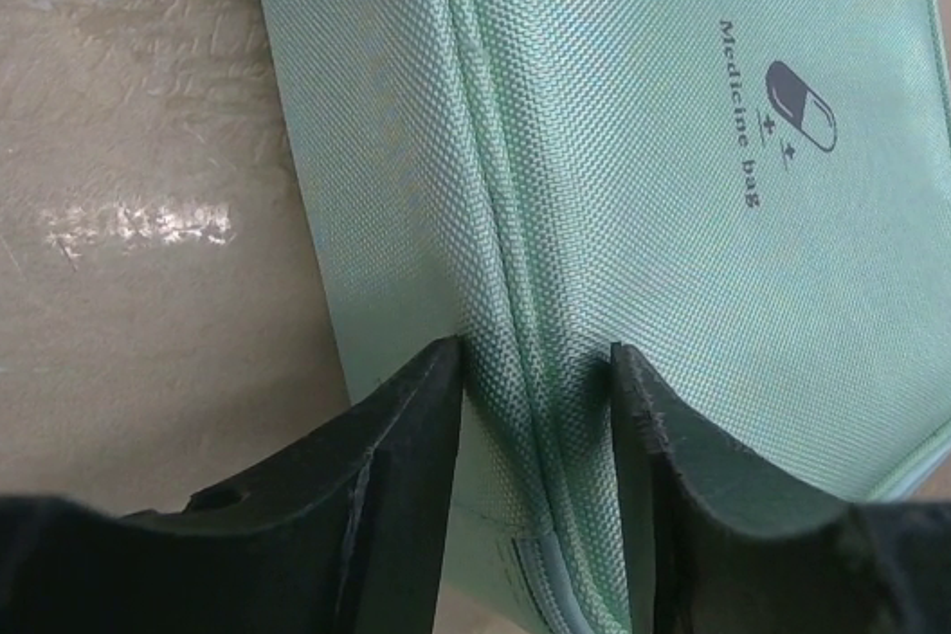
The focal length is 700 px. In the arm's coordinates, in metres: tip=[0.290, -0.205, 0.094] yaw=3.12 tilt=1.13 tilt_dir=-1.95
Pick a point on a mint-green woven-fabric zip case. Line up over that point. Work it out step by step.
Mint-green woven-fabric zip case: at (609, 54)
Where the gripper would land: (533, 357)
Offset right in the picture ≈ 0.011 m
Offset up in the picture ≈ 0.066 m
Picture right, in the arm's axes = (cos(yaw), sin(yaw)) = (cos(3.12), sin(3.12)) = (-1.000, 0.022)
Picture up, in the arm's axes = (-sin(yaw), cos(yaw)) = (-0.022, -1.000)
Move = offset right × picture right + offset up × picture up = 0.011 × (-1.000, 0.022) + 0.066 × (-0.022, -1.000) = (-0.012, -0.066) m
New position = tip + move = (0.290, -0.205) + (-0.012, -0.066) = (0.278, -0.271) m
Length of the move = √((-0.012)² + (-0.066)²) = 0.067 m
Already lined up (within 0.02 m)? 0.067 ≥ 0.02, so no
